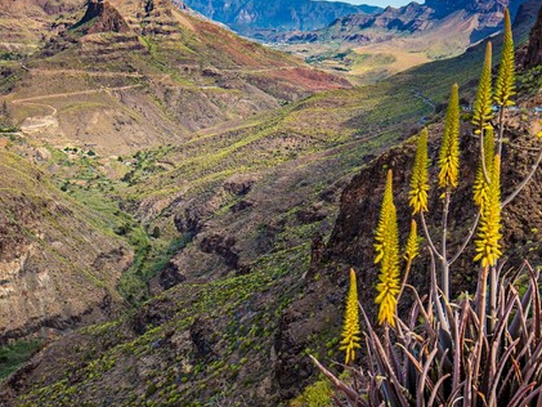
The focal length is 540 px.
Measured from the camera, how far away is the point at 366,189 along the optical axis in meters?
26.0

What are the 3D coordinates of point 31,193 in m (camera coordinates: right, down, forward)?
(-31.97, -1.29, 70.24)

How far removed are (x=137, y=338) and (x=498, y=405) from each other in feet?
125

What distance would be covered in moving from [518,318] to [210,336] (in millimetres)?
26931

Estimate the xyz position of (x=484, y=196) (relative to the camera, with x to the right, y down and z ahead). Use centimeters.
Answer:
(166, -6, 438)

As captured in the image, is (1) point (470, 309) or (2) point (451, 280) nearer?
(1) point (470, 309)

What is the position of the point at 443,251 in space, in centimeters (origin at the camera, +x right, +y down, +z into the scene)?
(146, 41, 476)

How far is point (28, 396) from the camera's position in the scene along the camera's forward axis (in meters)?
36.7

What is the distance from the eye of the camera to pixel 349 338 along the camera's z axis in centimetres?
600

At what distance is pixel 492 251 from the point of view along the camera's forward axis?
434cm

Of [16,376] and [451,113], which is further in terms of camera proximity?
[16,376]

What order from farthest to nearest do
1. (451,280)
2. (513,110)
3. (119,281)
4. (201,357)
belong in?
(119,281) → (201,357) → (513,110) → (451,280)

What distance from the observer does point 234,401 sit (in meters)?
22.3

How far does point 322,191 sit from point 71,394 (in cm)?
3214

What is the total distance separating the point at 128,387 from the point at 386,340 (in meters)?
29.2

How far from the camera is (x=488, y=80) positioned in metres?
4.50

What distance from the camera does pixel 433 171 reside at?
22.8 m

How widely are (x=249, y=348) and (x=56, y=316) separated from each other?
136 feet

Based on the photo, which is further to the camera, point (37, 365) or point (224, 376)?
point (37, 365)

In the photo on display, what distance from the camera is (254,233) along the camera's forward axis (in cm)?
5856

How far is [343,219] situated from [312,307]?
4946 mm

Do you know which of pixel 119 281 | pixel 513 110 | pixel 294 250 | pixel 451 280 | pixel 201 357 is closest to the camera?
pixel 451 280

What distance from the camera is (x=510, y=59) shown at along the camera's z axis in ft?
14.8
